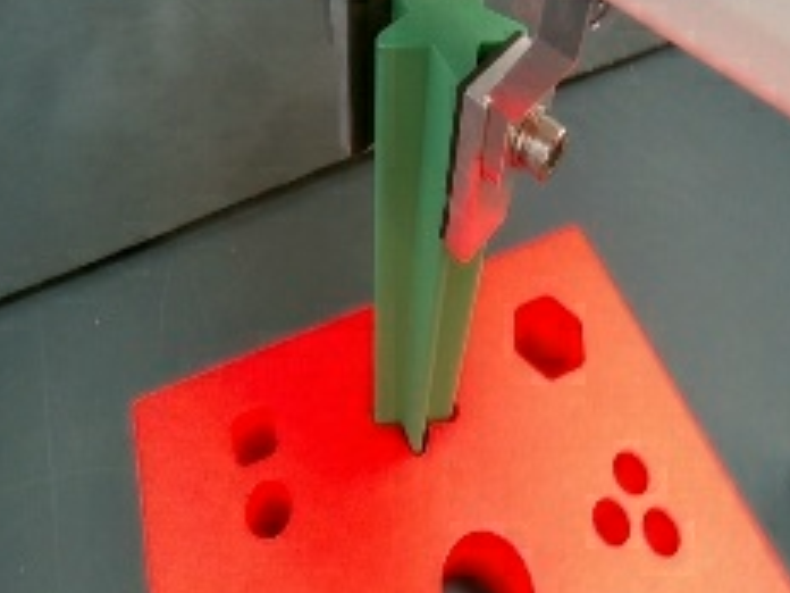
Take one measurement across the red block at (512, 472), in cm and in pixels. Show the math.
Actual size ≈ 24.6 cm
Edges: (141, 472), (723, 472)
Size in the image = 723 - 141 = 582 px
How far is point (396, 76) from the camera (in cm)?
12.8
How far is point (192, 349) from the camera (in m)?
0.305
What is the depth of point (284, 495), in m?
0.224
